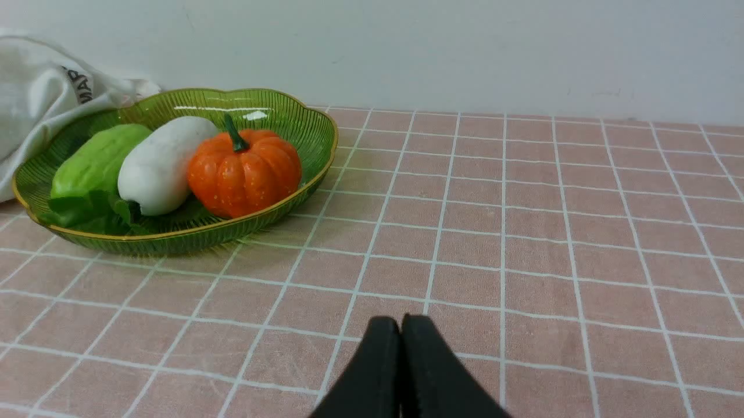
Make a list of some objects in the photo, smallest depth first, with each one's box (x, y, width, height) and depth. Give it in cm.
- orange pumpkin: [188, 114, 114, 104], 38.0 cm
- green leaf: [40, 190, 91, 45], 38.8 cm
- white vegetable: [118, 116, 101, 99], 39.4 cm
- green vegetable: [50, 124, 102, 75], 40.7 cm
- white cloth: [0, 28, 160, 174], 45.7 cm
- green glass bowl: [13, 89, 325, 166], 48.1 cm

